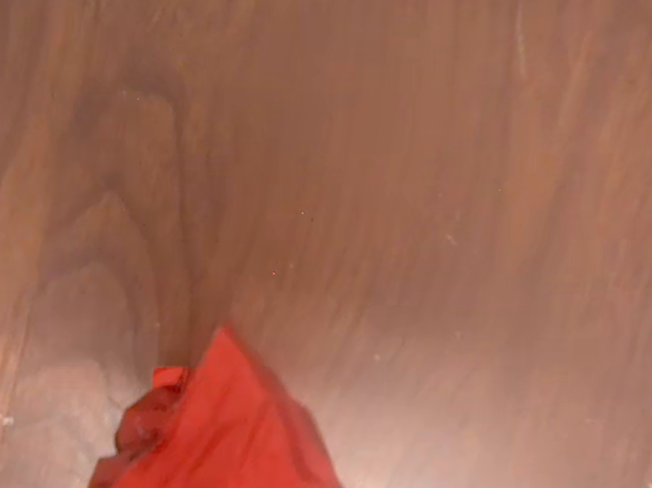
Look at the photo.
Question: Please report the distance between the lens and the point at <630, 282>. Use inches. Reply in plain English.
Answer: Seen from the camera, the point at <630, 282> lies at a depth of 6.2 inches.

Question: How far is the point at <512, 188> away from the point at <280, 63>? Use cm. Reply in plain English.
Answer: From the point at <512, 188> to the point at <280, 63> it is 5.9 centimeters.

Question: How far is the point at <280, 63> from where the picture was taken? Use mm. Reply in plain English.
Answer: The point at <280, 63> sits 139 millimeters from the camera.

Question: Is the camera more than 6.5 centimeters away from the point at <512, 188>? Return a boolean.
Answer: true

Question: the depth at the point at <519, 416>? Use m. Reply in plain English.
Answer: The point at <519, 416> is at a depth of 0.158 meters.

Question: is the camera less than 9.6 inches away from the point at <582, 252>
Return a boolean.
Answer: true

